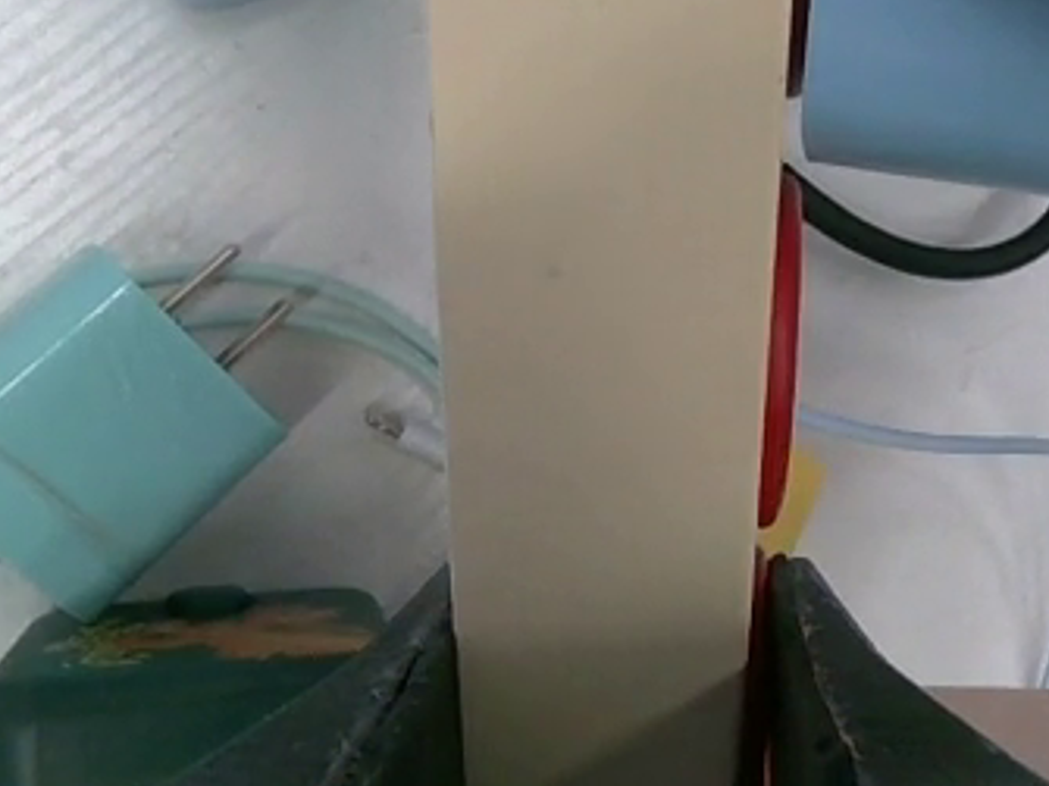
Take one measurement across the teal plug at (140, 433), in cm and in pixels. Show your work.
Physical span ≈ 4.0 cm
Endpoints: (16, 309), (213, 506)
Apparent span = √((213 - 16)² + (506 - 309)²) = 279 px
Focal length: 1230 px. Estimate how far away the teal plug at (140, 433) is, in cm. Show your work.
Distance from the camera = focal length · physical span / apparent span = 1230 · 4.0 / 279 = 17.6 cm
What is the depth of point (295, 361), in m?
0.219
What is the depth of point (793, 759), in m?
0.111
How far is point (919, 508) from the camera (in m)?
0.280
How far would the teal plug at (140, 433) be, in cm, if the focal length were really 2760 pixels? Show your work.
Distance from the camera = focal length · physical span / apparent span = 2760 · 4.0 / 279 = 39.6 cm
